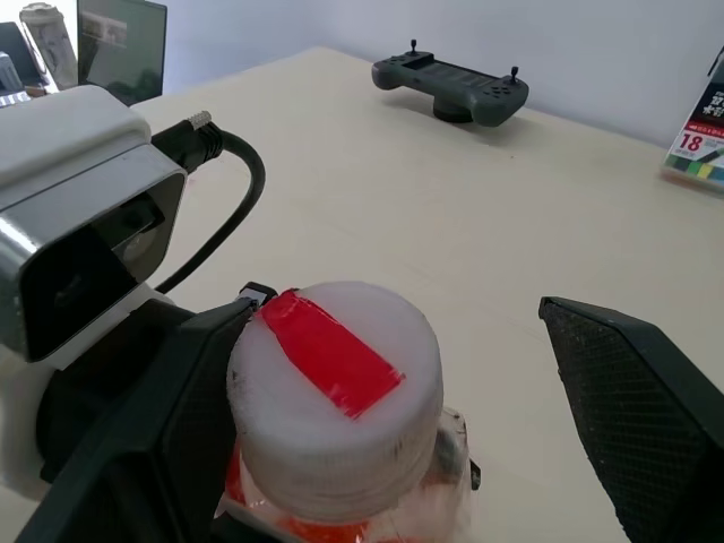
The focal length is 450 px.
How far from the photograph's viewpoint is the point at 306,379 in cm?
8.2

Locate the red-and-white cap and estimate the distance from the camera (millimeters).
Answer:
(333, 397), 79 millimeters

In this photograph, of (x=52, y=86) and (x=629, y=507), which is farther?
(x=52, y=86)

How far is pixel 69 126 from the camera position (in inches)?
3.61

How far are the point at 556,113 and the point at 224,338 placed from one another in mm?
651

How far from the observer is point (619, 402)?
0.072m

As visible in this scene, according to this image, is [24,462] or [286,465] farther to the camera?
[24,462]

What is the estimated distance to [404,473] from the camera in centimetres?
8.2

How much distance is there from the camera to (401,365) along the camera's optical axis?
8.3cm

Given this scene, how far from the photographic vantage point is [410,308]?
0.312 feet

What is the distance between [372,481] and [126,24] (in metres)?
1.094

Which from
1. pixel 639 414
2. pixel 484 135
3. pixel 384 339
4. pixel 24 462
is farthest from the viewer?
pixel 484 135

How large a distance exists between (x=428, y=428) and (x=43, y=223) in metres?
0.080

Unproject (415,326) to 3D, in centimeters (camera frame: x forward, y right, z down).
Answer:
(9.1, 1.2, 1.1)

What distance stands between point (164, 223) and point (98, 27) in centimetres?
109.7

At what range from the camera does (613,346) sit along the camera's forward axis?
74 millimetres

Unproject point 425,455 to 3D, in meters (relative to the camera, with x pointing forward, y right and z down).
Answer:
(0.086, 0.013, 0.035)

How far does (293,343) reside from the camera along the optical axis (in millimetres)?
87
